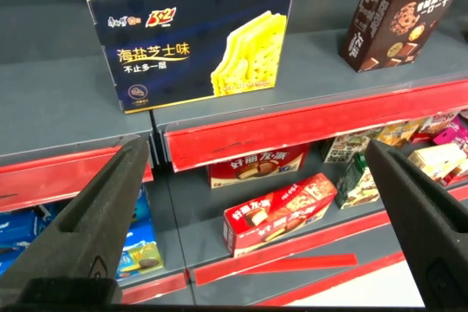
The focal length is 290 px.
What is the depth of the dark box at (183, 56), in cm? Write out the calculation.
True span ≈ 16.5 cm
Edges: (105, 56), (280, 56)
Apparent span = 280 - 105 = 175 px
Depth = focal length * true span / apparent span = 290 * 16.5 / 175 = 27.3 cm
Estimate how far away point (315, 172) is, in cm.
77.5
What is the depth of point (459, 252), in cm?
6.9
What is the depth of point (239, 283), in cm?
70.1
